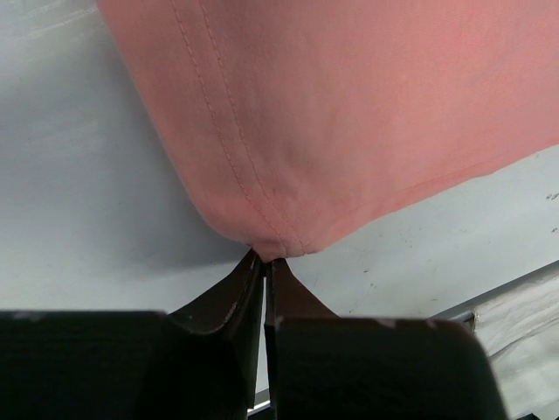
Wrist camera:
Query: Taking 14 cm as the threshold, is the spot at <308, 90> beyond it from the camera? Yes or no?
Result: no
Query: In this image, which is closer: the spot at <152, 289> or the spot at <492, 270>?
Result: the spot at <152, 289>
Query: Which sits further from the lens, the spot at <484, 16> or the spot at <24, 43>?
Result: the spot at <484, 16>
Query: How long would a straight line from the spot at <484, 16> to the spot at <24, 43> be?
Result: 14 cm
